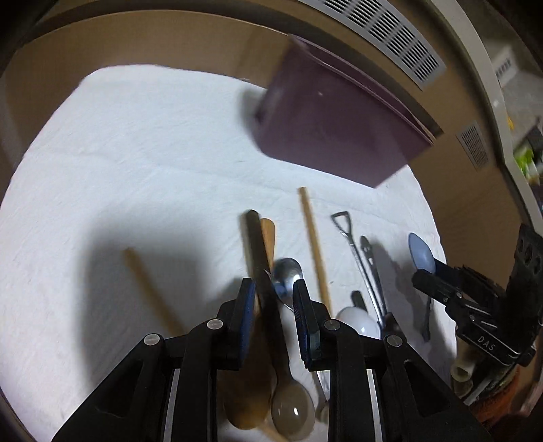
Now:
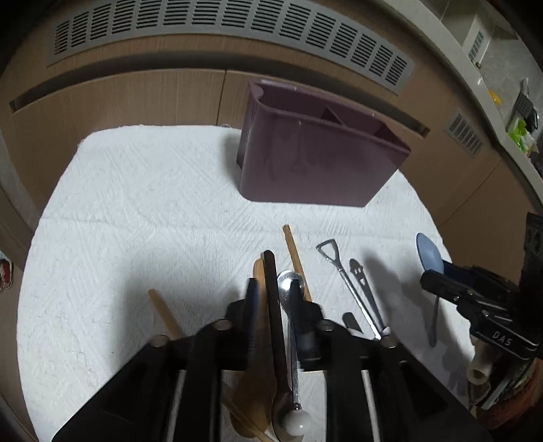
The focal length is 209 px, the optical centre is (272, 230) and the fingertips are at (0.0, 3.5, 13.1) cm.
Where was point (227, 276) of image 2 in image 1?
[236, 232]
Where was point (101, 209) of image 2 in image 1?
[96, 143]
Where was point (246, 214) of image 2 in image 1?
[262, 168]
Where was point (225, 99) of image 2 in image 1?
[249, 54]
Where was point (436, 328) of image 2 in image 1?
[429, 323]
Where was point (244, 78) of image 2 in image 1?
[275, 36]
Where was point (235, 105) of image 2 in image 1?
[258, 62]
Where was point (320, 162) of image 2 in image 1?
[339, 135]
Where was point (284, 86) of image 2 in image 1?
[323, 49]
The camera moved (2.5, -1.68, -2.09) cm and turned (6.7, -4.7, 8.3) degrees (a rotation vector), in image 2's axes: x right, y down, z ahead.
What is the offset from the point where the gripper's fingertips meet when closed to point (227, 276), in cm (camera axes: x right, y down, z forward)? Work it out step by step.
Match in image 1: (236, 232)
Lens distortion: small
Corrected for the turn = (236, 232) rotated by (-6.7, 4.7, -8.3) degrees = (256, 260)
Parallax in x = 256 − 227 = 29 px
Pixels from centre = 256 − 272 = -16 px
Depth = (focal length × move right − pixels from centre × move ahead) / parallax = (209 × 2.5 − (-16) × (-2.09)) / 29 = (522.5 − 33.44) / 29 = 489.06 / 29 = 16.9 cm
Right of the camera ≈ -3.7 cm
Down from the camera ≈ 3.9 cm
From the fingertips = (right, down, depth) − fingertips = (-3.7, 3.9, 16.9) − (0.0, 3.5, 13.1) = (-3.7, 0.4, 3.8) cm
Between the fingers? no
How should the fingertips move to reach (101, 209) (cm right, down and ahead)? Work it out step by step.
Match in image 1: (96, 143)
Lens distortion: too large to triangulate
Depth by eye ≈ 16.1 cm
Right of the camera ≈ -17.5 cm
Down from the camera ≈ -2.1 cm
From the fingertips = (right, down, depth) − fingertips = (-17.5, -2.1, 16.1) − (0.0, 3.5, 13.1) = (-17.5, -5.6, 3.0) cm
Between the fingers? no
